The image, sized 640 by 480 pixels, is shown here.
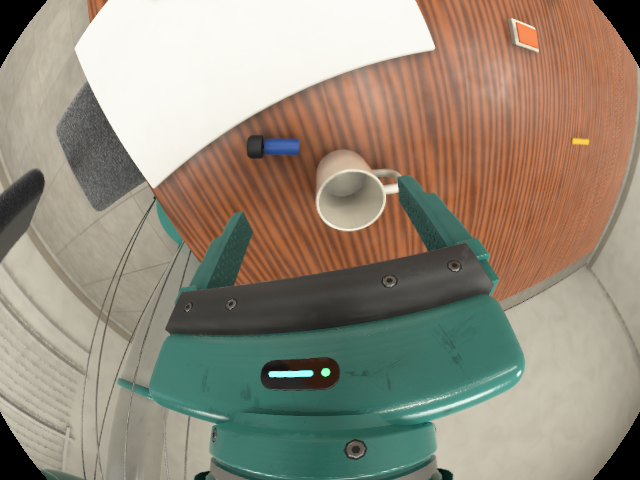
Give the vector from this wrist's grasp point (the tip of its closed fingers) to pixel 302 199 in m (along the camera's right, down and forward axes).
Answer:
(-0.027, -0.038, 0.185)

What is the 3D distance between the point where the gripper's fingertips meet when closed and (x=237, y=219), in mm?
59

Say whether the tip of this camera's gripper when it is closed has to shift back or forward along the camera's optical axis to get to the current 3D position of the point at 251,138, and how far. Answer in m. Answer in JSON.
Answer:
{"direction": "forward", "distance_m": 0.096}

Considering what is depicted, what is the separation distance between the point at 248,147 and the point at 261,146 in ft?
0.055

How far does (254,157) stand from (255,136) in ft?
0.091

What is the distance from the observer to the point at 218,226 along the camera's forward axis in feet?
1.182

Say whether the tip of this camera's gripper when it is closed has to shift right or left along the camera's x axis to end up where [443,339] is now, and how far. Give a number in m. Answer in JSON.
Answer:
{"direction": "right", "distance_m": 0.028}

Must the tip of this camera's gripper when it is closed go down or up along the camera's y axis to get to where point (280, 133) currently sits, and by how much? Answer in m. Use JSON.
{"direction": "up", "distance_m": 0.119}

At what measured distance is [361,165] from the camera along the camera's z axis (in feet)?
0.762

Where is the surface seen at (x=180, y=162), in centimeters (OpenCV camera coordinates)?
(-21.0, -11.6, 26.8)

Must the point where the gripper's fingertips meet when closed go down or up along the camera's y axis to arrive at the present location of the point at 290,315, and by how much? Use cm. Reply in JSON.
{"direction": "down", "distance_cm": 4.6}

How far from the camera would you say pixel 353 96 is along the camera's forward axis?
0.239 meters

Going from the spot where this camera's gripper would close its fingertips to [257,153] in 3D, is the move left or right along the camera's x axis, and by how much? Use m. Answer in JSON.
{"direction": "left", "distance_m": 0.079}

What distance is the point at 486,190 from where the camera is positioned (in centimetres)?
32.5

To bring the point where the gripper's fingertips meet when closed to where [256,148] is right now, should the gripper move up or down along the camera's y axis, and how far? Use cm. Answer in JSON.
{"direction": "up", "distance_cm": 9.0}

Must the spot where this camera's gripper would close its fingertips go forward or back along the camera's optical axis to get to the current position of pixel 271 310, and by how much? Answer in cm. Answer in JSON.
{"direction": "back", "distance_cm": 9.0}

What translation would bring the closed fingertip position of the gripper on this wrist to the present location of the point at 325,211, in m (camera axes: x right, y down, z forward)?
(0.007, -0.011, 0.119)

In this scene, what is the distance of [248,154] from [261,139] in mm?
26

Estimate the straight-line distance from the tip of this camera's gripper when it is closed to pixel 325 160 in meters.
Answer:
0.146

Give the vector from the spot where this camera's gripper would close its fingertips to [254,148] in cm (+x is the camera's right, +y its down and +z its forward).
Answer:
(-8.2, -9.0, 9.8)
